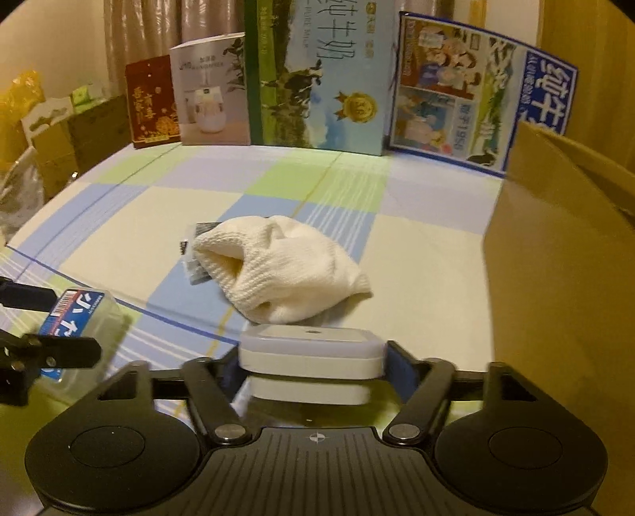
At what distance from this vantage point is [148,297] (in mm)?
207

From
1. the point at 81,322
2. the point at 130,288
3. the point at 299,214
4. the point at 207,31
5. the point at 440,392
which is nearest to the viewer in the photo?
the point at 440,392

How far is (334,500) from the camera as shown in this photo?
0.129ft

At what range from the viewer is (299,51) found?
31.5 centimetres

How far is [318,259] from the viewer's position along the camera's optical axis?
186 millimetres

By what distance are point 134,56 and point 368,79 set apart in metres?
1.665

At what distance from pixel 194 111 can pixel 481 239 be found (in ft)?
1.477

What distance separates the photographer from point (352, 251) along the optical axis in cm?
24.7

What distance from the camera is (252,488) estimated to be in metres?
0.041

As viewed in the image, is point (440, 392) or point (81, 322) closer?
point (440, 392)

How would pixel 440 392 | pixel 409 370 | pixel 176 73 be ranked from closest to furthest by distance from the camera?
pixel 440 392
pixel 409 370
pixel 176 73

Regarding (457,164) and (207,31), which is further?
(207,31)

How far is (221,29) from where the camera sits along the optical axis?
0.972m

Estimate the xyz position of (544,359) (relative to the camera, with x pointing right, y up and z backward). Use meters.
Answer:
(0.105, -0.039, -0.103)

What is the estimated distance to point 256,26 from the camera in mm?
294

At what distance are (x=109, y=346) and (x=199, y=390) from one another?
0.149 meters

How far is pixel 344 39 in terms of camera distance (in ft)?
0.964

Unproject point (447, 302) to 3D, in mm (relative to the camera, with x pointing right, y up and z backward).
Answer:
(99, -20, -208)

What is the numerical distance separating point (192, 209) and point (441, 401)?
0.301 m

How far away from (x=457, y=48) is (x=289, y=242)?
14.75 inches

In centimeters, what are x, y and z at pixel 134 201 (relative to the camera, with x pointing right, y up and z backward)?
(-22.9, 9.3, -31.7)

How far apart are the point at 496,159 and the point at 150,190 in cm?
49.9

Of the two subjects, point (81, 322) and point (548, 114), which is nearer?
point (81, 322)
